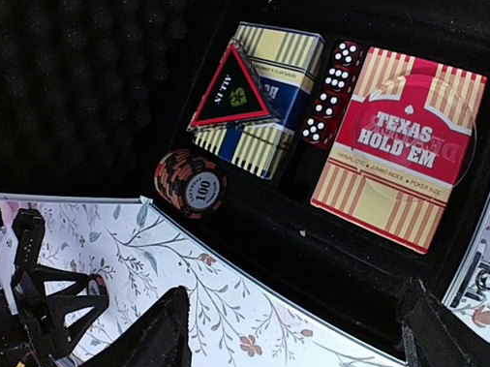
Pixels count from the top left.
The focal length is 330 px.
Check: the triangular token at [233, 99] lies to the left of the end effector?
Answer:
Yes.
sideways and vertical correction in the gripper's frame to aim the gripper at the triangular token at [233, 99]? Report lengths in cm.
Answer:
3.5 left, 2.4 up
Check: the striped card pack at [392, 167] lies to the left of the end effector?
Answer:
No.
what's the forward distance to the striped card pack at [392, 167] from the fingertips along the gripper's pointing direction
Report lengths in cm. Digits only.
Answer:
6.8
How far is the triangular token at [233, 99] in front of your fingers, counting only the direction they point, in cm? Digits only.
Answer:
12.4
